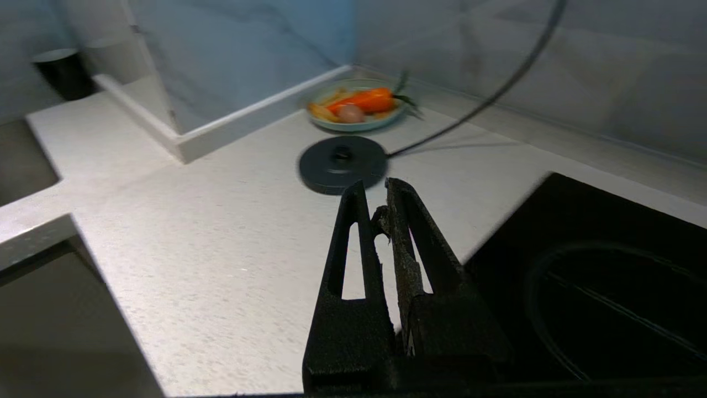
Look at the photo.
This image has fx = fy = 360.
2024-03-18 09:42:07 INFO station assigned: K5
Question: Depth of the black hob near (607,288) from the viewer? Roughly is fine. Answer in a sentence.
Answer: The z-distance from the camera to the black hob near (607,288) is 36 centimeters.

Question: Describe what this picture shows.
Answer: A black two-fingered gripper reaches over a pale speckled kitchen counter with a round black base on a cord, a plate of orange and yellow food items, and a black cooktop.

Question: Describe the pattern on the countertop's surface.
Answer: Fine speckles on a pale background

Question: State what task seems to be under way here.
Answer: The gripper is over the counter holding nothing, so the exact task isn't clear.

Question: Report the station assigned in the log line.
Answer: K5

